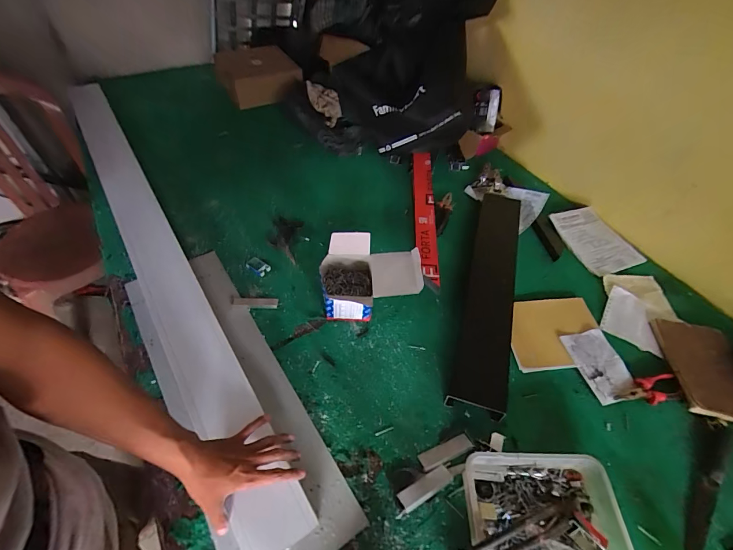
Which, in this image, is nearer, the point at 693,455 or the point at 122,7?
the point at 693,455

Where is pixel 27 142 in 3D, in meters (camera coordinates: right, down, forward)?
(-1.338, -0.521, 1.408)

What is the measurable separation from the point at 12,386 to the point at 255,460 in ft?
0.980

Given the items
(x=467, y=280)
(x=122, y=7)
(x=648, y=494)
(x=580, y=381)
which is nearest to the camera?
(x=648, y=494)

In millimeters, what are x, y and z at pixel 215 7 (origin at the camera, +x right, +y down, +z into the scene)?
(-511, -905, 1207)

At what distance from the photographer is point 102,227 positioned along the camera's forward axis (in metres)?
0.896

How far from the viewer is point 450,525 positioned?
551mm

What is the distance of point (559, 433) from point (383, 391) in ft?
1.089

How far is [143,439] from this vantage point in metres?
0.410

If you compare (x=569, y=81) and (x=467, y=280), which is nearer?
(x=467, y=280)

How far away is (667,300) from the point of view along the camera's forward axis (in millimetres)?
852

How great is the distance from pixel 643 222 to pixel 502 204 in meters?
0.390

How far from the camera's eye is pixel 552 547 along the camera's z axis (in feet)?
1.672

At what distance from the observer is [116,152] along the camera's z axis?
1.002 meters

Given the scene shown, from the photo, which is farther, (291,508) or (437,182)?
(437,182)

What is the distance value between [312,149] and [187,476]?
0.982 meters

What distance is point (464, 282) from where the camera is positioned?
83.3 cm

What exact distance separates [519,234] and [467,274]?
0.233 meters

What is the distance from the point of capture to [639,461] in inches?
25.14

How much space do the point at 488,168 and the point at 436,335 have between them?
0.630 metres

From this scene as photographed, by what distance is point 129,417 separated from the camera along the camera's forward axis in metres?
0.394

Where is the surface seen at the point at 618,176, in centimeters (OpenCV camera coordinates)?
(71.8, -28.1, 101.5)

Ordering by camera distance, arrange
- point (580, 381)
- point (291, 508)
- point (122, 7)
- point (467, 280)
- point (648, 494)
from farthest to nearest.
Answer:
point (122, 7) > point (467, 280) > point (580, 381) > point (648, 494) > point (291, 508)
